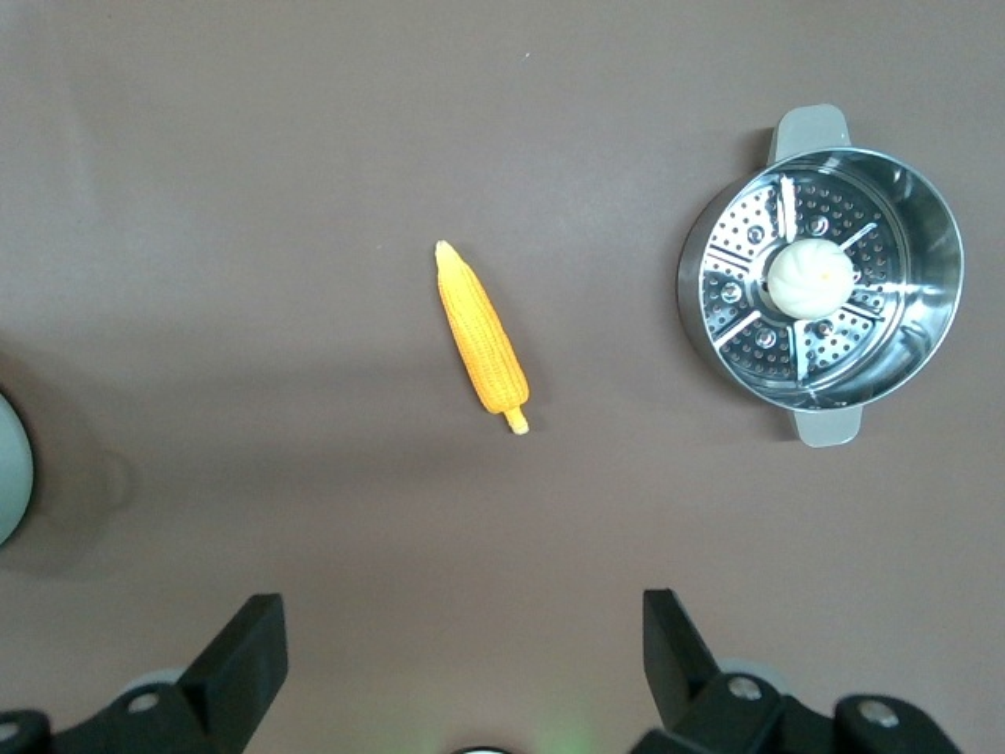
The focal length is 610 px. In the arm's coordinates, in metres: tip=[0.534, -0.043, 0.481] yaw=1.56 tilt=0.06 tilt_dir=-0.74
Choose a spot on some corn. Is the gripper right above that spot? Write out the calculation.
Corn: pixel (493, 369)
Going straight down, the gripper lands at: (509, 367)
Error right in the image: about -0.015 m
Error up in the image: about -0.002 m
Image right, in the arm's axes = (cos(yaw), sin(yaw)) = (cos(1.56), sin(1.56)) = (0.011, 1.000)
Image up, in the arm's axes = (-sin(yaw), cos(yaw)) = (-1.000, 0.011)
Move = error right * image right + error up * image up = -0.015 * (0.011, 1.000) + (-0.002) * (-1.000, 0.011) = (0.002, -0.015) m
Target = tip + move = (0.534, -0.043) + (0.002, -0.015) = (0.536, -0.058) m
Distance to move = sqrt(0.002^2 + (-0.015)^2) = 0.015 m
Lined up (within 0.02 m)? 0.015 < 0.02, so yes
